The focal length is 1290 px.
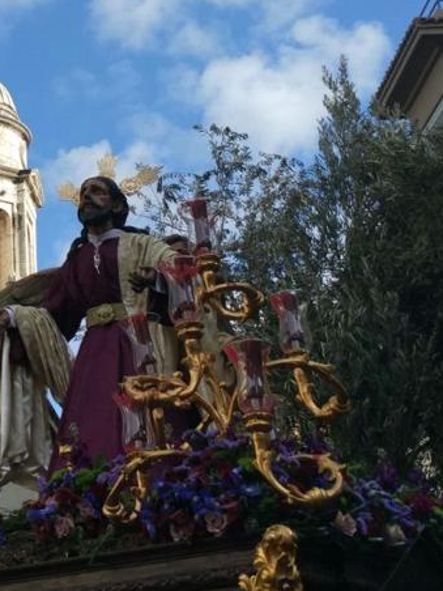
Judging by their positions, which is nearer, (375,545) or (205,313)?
(375,545)

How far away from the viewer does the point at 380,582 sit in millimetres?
5212

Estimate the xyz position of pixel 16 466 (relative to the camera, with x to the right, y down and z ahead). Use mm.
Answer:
(-1077, 891, 6823)

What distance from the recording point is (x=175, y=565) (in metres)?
4.98

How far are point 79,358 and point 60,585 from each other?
6.70ft

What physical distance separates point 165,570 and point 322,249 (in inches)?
522

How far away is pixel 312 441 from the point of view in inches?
209

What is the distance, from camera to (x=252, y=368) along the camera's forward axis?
5147mm

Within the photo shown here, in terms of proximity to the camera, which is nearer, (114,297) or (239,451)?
(239,451)

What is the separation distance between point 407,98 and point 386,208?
41.0 feet

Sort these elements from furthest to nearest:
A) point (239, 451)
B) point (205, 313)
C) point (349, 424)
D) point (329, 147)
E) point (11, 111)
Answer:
1. point (11, 111)
2. point (329, 147)
3. point (349, 424)
4. point (205, 313)
5. point (239, 451)

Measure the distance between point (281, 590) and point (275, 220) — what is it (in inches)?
541

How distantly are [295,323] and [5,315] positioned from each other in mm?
2161

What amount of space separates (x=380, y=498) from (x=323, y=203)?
12960 mm

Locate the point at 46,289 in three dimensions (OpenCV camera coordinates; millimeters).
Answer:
(-1041, -35, 7651)

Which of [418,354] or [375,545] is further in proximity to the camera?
[418,354]

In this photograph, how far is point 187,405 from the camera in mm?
6296

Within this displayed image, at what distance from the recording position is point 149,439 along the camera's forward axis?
5508mm

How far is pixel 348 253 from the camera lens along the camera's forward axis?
57.8 ft

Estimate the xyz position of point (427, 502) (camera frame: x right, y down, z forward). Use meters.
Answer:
(0.93, 0.93, 5.93)

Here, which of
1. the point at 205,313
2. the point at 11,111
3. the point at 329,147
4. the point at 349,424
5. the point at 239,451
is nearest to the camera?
the point at 239,451

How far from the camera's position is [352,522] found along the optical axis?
515cm

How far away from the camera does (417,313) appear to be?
57.6ft
